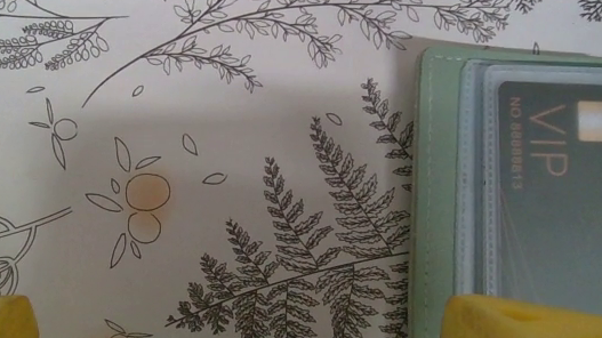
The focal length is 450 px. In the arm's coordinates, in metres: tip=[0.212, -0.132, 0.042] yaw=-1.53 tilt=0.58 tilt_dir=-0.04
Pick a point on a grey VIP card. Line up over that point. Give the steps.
Grey VIP card: pixel (552, 184)
Spot straight below the gripper: (249, 286)
Gap right in the image ~ 0.081 m
Gap up in the image ~ 0.027 m
Image right, in the arm's axes = (cos(yaw), sin(yaw)) = (cos(-1.53), sin(-1.53)) = (0.041, -0.999)
Image up, in the arm's axes = (-sin(yaw), cos(yaw)) = (0.999, 0.041)
Move = gap right * image right + gap up * image up = 0.081 * (0.041, -0.999) + 0.027 * (0.999, 0.041) = (0.030, -0.080) m
Goal = tip + move = (0.212, -0.132) + (0.030, -0.080) = (0.242, -0.212) m
Distance to move = sqrt(0.030**2 + (-0.080)**2) = 0.085 m
Already lined up (within 0.02 m)? 0.085 >= 0.02, so no
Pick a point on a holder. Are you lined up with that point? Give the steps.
Holder: pixel (438, 218)
Spot straight below the gripper: (249, 286)
Gap right in the image ~ 0.051 m
Gap up in the image ~ 0.018 m
Image right, in the arm's axes = (cos(yaw), sin(yaw)) = (cos(-1.53), sin(-1.53)) = (0.041, -0.999)
Image up, in the arm's axes = (-sin(yaw), cos(yaw)) = (0.999, 0.041)
Move = gap right * image right + gap up * image up = 0.051 * (0.041, -0.999) + 0.018 * (0.999, 0.041) = (0.020, -0.050) m
Goal = tip + move = (0.212, -0.132) + (0.020, -0.050) = (0.232, -0.182) m
Distance to move = sqrt(0.020**2 + (-0.050)**2) = 0.054 m
Lined up (within 0.02 m)? 0.054 >= 0.02, so no
